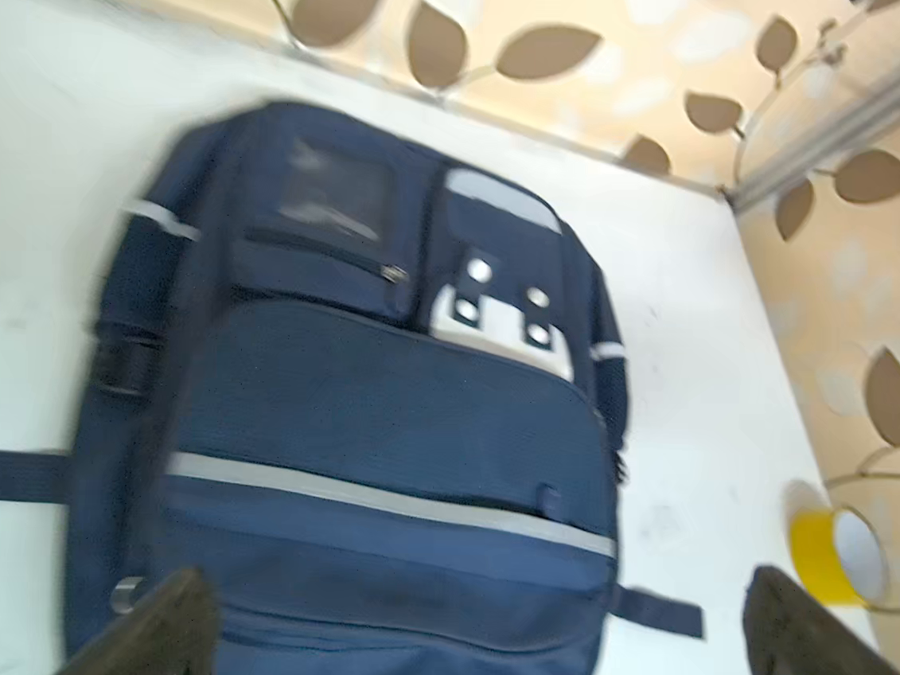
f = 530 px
### how much the gripper must go left-right, up-down and front-back for touching the strap near (646, 608) in centimetres? Format: JSON Positive means right and up and forward.
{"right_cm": 13.8, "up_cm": -33.8, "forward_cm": 22.7}

